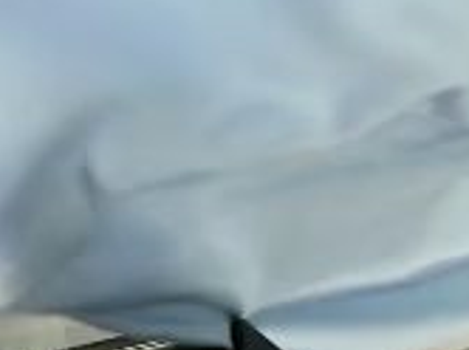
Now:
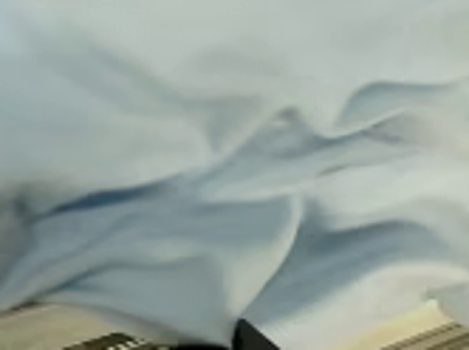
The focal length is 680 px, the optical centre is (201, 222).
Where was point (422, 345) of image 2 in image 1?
out of view
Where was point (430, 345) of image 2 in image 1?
out of view
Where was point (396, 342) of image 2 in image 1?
out of view
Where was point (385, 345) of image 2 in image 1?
out of view
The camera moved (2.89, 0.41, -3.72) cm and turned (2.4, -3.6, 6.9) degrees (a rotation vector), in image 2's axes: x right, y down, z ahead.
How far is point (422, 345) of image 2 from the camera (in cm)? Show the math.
In image 1: out of view, so can't triangulate
Depth ≈ 33.3 cm
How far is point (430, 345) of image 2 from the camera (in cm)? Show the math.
In image 1: out of view, so can't triangulate
Depth ≈ 33.5 cm
